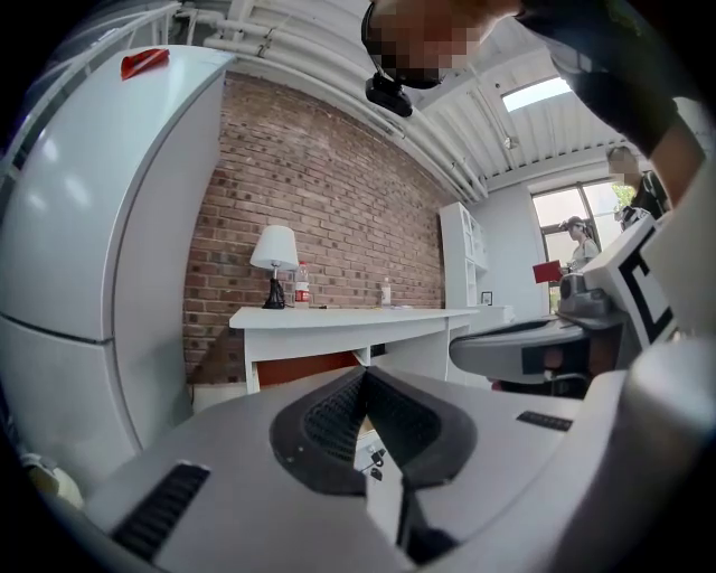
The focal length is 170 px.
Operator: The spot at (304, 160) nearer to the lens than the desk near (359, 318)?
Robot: No.
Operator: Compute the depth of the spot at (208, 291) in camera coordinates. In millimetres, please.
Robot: The depth is 628 millimetres.
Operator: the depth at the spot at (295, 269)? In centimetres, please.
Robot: It's about 75.7 centimetres away.
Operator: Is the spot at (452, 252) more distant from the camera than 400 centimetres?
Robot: No.
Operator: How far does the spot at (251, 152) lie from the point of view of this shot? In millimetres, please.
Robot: Depth: 735 millimetres.
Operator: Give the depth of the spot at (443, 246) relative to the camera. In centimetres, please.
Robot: Depth: 177.0 centimetres.
